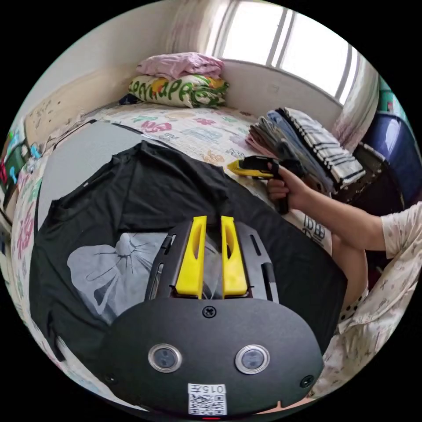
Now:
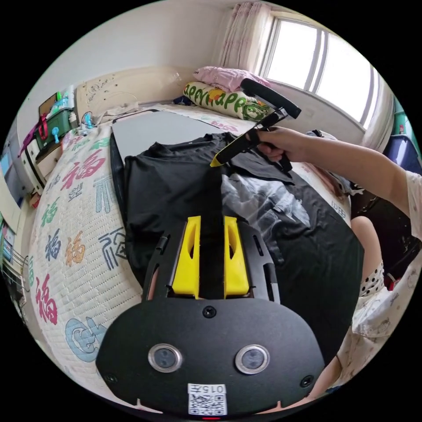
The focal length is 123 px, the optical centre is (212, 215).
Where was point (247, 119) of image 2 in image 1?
[198, 107]
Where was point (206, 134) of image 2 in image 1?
[111, 157]
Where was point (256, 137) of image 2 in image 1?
moved
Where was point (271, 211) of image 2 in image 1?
hidden
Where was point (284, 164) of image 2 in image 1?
moved
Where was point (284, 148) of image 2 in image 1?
moved
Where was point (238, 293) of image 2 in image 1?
on the gripper
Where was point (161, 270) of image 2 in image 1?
on the gripper
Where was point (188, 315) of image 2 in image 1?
on the gripper
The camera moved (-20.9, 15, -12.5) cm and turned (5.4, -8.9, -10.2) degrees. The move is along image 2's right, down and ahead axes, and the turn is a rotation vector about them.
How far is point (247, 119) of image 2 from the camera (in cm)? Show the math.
In image 1: (198, 107)
Lens distortion: too large to triangulate
Estimated depth ~ 113.8 cm
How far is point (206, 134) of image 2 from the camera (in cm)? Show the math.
In image 1: (111, 157)
Lens distortion: too large to triangulate
Estimated depth ~ 47.1 cm
